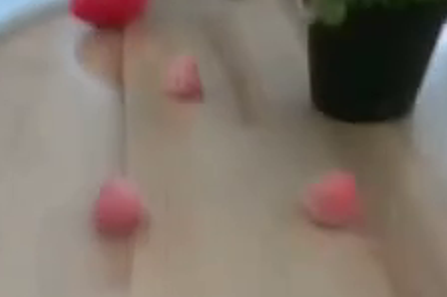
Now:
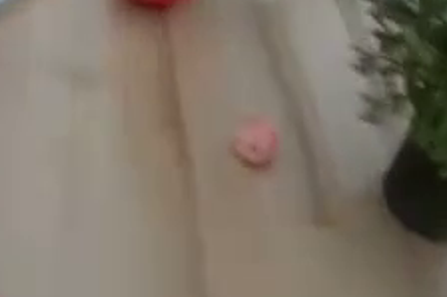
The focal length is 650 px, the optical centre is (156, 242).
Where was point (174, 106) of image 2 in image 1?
[118, 76]
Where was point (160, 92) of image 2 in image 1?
[107, 70]
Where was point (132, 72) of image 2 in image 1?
[85, 62]
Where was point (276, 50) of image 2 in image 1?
[218, 36]
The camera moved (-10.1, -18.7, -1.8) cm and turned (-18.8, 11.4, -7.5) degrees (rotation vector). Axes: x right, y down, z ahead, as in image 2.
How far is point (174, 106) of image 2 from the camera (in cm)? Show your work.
In image 1: (118, 76)
Lens distortion: small
Without the rotation = (118, 76) rotated by (18.8, -11.4, 7.5) degrees = (10, -207)
Disparity in y = -207 - 106 = -313 px
Pixels from centre = -207 - 242 = -449 px
Depth = (focal length * move down - pixels from centre * move ahead) / disparity = (650 * (-18.7) - (-449) * (-1.8)) / (-313) = (-12155 - 808.2) / (-313) = -12963.2 / (-313) = 41.4 cm
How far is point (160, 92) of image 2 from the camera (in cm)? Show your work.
In image 1: (107, 70)
Lens distortion: small
Without the rotation = (107, 70) rotated by (18.8, -11.4, 7.5) degrees = (-3, -218)
Disparity in y = -218 - 92 = -310 px
Pixels from centre = -218 - 242 = -460 px
Depth = (focal length * move down - pixels from centre * move ahead) / disparity = (650 * (-18.7) - (-460) * (-1.8)) / (-310) = (-12155 - 828) / (-310) = -12983 / (-310) = 41.9 cm
